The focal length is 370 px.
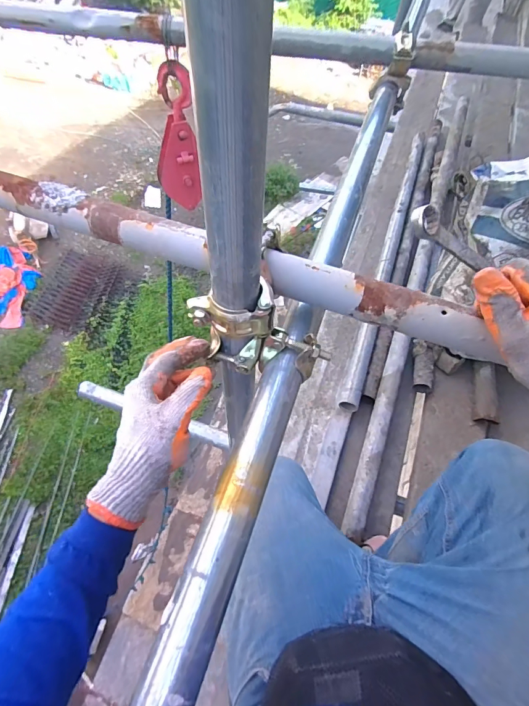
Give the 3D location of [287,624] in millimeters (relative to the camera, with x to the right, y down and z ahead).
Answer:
(29, 355, 482)

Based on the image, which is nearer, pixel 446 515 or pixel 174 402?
pixel 174 402

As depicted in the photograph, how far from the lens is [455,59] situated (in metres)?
0.691

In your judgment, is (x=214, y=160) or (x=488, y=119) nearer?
(x=214, y=160)

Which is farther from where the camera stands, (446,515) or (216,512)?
(446,515)

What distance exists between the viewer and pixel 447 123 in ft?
4.950

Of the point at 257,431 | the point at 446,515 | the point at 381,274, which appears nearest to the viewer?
the point at 257,431

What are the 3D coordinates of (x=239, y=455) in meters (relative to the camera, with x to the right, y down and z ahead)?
(-0.024, 0.100, 0.358)

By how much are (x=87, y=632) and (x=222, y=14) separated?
16.89 inches

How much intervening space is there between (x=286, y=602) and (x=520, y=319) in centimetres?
45.2

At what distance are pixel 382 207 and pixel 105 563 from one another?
1337 mm

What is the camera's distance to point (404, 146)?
148.9cm

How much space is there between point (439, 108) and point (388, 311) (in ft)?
6.060

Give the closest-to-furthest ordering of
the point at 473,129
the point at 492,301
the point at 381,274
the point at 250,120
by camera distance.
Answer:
the point at 250,120 → the point at 492,301 → the point at 381,274 → the point at 473,129

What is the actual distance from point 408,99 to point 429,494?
1.937 m

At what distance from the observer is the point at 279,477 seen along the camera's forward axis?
25.99 inches

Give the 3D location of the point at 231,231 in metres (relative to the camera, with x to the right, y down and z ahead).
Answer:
(-0.026, -0.094, 0.287)

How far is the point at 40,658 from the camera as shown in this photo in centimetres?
27.7

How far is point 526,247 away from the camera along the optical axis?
0.749m

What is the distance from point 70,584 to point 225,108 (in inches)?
14.39

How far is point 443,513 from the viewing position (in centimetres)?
48.6

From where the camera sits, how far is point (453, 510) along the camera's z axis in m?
0.474

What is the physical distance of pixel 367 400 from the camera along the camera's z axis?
3.062ft
